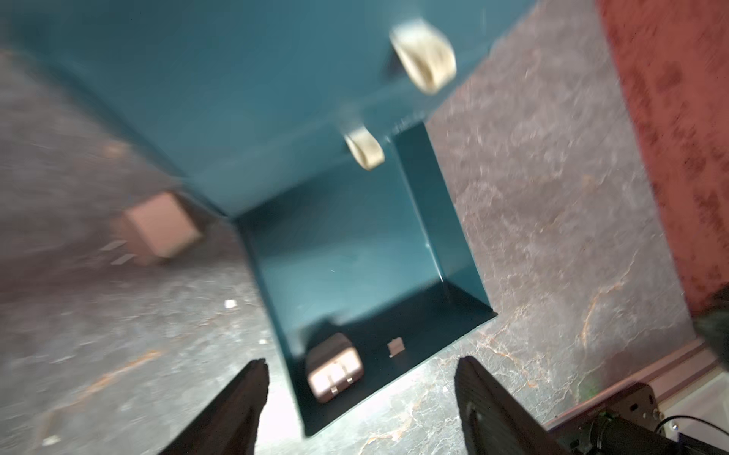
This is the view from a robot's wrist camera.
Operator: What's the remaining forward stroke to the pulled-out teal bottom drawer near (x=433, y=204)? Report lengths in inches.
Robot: approximately 7 inches
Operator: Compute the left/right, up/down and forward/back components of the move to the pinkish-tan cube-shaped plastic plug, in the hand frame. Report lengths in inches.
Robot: 1 inch left, then 4 inches down, then 3 inches forward
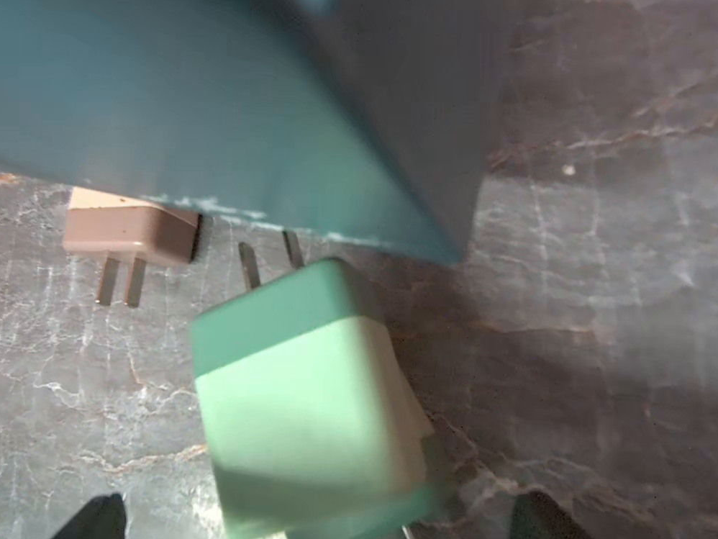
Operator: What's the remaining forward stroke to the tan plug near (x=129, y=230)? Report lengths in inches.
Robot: approximately 3 inches
